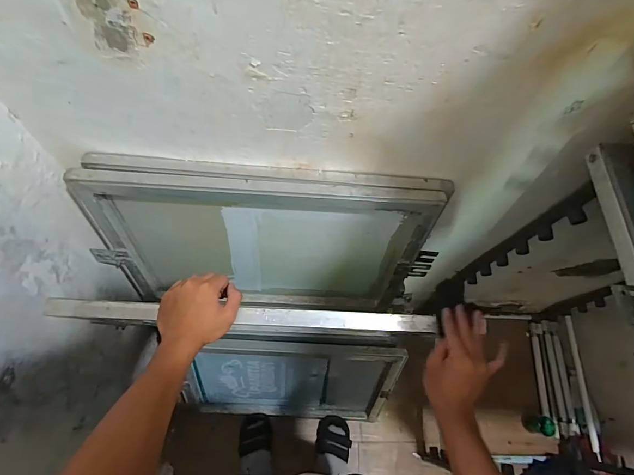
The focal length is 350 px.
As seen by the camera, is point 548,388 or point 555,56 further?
point 548,388

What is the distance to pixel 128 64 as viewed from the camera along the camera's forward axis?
0.459m

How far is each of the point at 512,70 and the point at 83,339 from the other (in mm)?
901

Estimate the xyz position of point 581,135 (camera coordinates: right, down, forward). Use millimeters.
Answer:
(409, -158, 532)

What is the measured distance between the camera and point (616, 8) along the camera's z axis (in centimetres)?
36.9

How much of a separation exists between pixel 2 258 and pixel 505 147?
31.93 inches

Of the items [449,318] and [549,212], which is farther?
[549,212]

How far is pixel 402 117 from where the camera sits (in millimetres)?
522

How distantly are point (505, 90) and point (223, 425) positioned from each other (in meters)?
1.326

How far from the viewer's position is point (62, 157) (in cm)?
63.8

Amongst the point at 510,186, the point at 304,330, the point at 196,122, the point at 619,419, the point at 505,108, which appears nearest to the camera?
the point at 505,108

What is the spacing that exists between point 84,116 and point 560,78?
0.678 metres

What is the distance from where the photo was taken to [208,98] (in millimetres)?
496

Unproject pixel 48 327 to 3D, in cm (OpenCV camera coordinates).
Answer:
(-49.2, 16.5, 63.7)

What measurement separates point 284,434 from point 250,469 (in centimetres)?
17.8

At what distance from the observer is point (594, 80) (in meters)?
0.451

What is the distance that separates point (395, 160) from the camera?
0.617m

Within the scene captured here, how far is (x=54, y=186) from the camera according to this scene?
2.107 ft

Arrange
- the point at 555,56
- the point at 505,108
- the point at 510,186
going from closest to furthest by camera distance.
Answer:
the point at 555,56, the point at 505,108, the point at 510,186

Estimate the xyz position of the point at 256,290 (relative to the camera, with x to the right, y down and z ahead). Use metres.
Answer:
(-0.163, 0.142, 0.939)

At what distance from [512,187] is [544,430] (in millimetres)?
1125

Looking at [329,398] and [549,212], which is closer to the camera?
[549,212]

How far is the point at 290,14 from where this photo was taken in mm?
384
